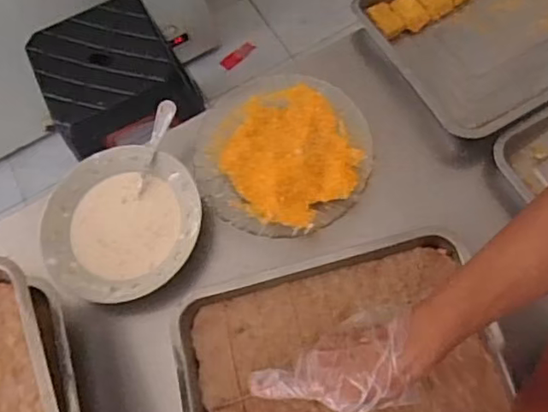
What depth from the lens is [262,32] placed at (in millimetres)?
1809

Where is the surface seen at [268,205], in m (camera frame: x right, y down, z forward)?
(-0.006, -0.002, 0.694)

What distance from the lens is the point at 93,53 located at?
1.203 metres

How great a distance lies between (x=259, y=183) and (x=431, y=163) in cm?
22.7

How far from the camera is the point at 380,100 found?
0.732m

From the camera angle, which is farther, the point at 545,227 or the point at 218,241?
the point at 218,241

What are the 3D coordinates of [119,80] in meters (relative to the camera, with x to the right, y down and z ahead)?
(-0.321, -0.263, 1.174)

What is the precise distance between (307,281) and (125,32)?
2.637 ft

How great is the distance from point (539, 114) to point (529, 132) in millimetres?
25

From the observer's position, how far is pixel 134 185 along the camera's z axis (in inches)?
28.66

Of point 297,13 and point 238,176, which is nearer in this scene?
point 238,176

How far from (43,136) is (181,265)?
121.0cm

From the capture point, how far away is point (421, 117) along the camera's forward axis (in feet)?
2.397

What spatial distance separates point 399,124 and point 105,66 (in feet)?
2.382

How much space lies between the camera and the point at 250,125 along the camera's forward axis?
0.742m

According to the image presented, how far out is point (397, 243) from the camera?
0.660 meters

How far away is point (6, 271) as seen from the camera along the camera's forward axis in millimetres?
585

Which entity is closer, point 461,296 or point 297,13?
point 461,296

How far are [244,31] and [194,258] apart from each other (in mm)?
1251

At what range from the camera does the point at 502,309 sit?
1.616 feet

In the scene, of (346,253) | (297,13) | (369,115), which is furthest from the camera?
(297,13)

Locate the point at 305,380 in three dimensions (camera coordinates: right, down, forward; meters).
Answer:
(0.032, 0.167, 0.559)

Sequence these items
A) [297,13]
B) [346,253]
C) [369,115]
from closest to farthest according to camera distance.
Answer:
[346,253], [369,115], [297,13]
